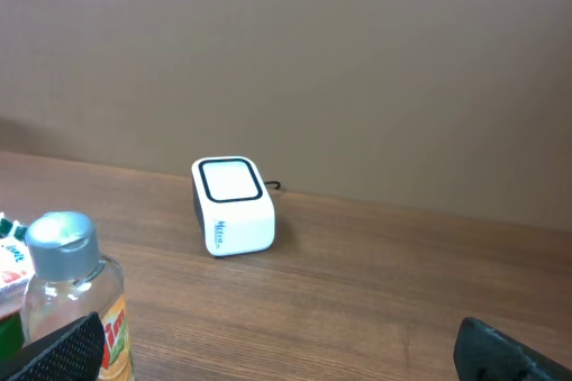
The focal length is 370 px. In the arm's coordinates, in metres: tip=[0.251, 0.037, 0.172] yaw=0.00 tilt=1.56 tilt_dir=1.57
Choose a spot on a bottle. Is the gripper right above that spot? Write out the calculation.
Bottle: at (74, 288)
Where the gripper would land: below the picture
Error right in the picture ≈ -0.100 m
Error up in the picture ≈ 0.076 m
Picture right, in the arm's axes = (cos(yaw), sin(yaw)) = (cos(0.00), sin(0.00)) = (1.000, 0.000)
Picture up, in the arm's axes = (-sin(yaw), cos(yaw)) = (0.000, 1.000)
Move = error right * picture right + error up * picture up = -0.100 * (1.000, 0.000) + 0.076 * (0.000, 1.000) = (-0.100, 0.076) m
Goal = tip + move = (0.251, 0.037) + (-0.100, 0.076) = (0.151, 0.113) m
Length of the move = sqrt((-0.100)^2 + 0.076^2) = 0.126 m
Lined up (within 0.02 m)? 0.126 >= 0.02, so no
